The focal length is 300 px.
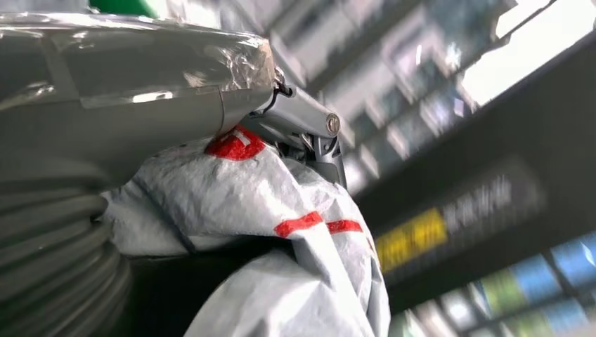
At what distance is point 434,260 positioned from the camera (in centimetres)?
30.8

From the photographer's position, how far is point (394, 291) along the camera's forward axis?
33.0 centimetres

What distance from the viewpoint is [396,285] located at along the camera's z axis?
0.328 meters

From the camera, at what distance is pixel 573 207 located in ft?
0.846

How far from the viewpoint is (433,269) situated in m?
0.311

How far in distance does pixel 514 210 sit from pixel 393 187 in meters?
0.108

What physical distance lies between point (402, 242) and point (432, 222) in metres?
0.037

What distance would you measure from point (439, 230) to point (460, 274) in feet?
0.165

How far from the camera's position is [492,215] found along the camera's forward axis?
11.01 inches

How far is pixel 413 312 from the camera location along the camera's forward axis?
12.93 inches

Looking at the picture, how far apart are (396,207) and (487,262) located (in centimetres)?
10.1

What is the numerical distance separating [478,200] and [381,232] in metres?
0.097

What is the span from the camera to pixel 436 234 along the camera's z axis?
0.989 ft

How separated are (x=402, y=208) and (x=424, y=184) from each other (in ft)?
0.107

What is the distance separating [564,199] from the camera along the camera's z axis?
25.8 cm

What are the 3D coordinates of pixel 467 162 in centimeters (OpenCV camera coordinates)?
(15.3, -0.8, 27.6)

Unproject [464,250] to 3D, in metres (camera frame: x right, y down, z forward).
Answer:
(0.161, 0.079, 0.296)

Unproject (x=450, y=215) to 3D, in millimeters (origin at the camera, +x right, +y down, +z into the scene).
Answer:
(146, 44, 292)
